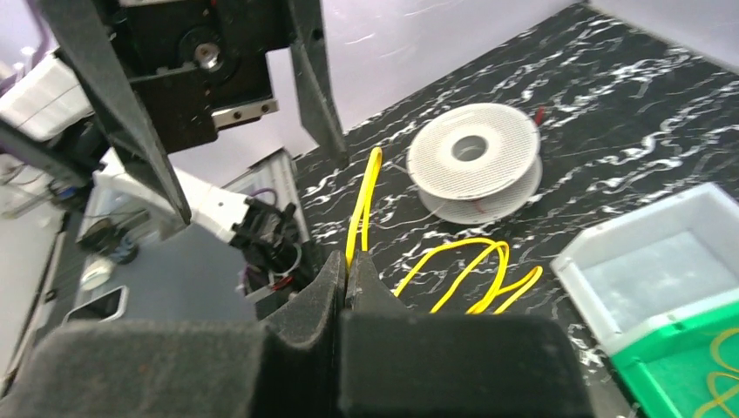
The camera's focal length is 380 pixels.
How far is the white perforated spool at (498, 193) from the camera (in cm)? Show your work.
Real span ≈ 16.8 cm
Edge pixels: (432, 212), (539, 183)
Apparent span = √((539 − 432)² + (212 − 183)²) = 111 px
Depth = focal length × real span ÷ apparent span = 380 × 16.8 ÷ 111 = 57.5 cm
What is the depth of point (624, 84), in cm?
62.3
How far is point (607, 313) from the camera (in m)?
0.40
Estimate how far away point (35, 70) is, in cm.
36.9
